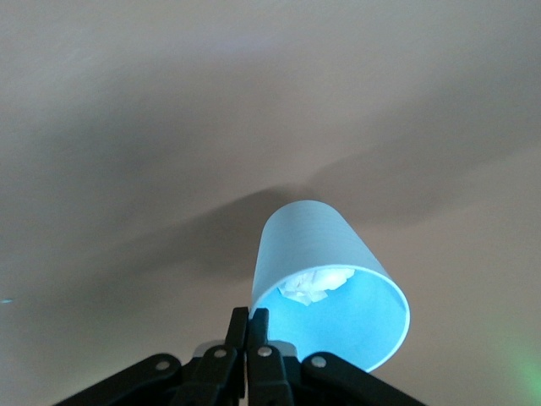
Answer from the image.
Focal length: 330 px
[INFO] point column 483, row 179 z distance from camera: 259 millimeters.
[INFO] sensor-to-point column 135, row 139 distance: 238 millimeters.
[INFO] lens-to-point column 386, row 27 distance: 204 millimeters.
[INFO] depth order point column 242, row 226 vs point column 471, row 35 - farther: Point column 242, row 226.
[INFO] point column 510, row 348 range from camera: 367 millimeters.
[INFO] distance point column 471, row 35 to point column 135, row 139: 237 millimeters.
[INFO] point column 257, row 178 range from camera: 256 millimeters.
[INFO] distance point column 483, row 179 to point column 510, row 348: 235 millimeters.
